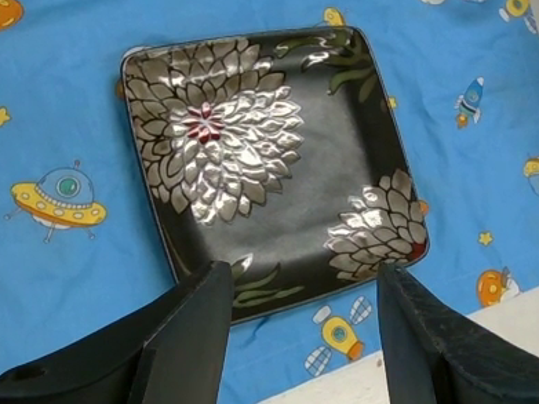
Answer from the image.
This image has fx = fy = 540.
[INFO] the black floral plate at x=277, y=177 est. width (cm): 19.0
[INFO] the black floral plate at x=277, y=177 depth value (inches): 15.6
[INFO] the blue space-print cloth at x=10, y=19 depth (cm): 34.9
